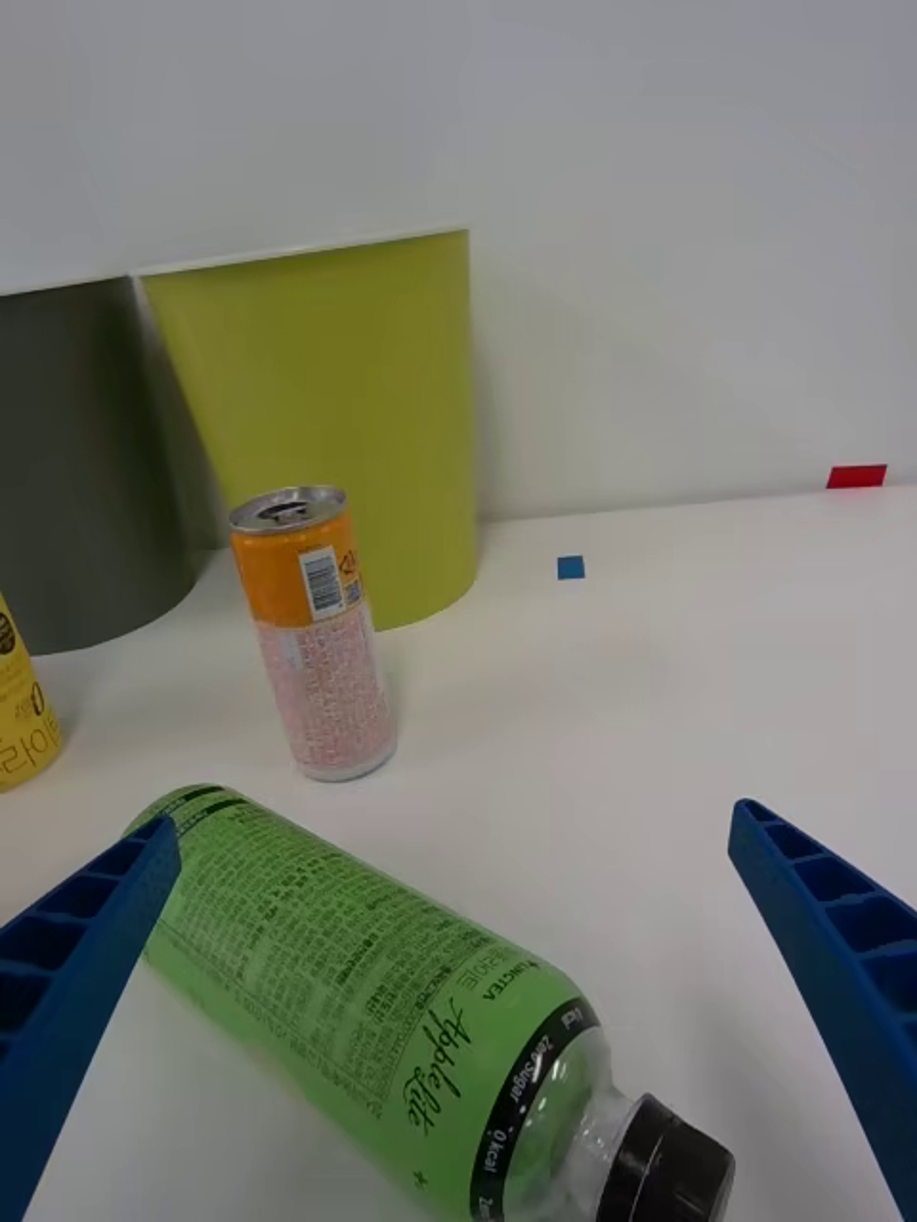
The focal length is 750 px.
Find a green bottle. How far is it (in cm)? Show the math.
Pixel: (402, 1005)
Opposite edges: (336, 1123), (500, 938)
Size in the image = √((500 − 336)² + (1123 − 938)²) = 247 px
Physical size ≈ 6.1 cm
Distance = focal length × physical size ÷ size in the image = 750 × 6.1 ÷ 247 = 18.5 cm
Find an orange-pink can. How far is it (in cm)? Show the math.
Pixel: (321, 634)
Opposite edges: (281, 488), (345, 779)
Size in the image = √((345 − 281)² + (779 − 488)²) = 298 px
Physical size ≈ 14.0 cm
Distance = focal length × physical size ÷ size in the image = 750 × 14.0 ÷ 298 = 35.2 cm
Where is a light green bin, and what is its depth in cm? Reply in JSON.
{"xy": [337, 411], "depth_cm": 41.5}
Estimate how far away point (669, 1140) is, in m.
0.170
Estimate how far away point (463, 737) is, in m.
0.381
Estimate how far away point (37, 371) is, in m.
0.433
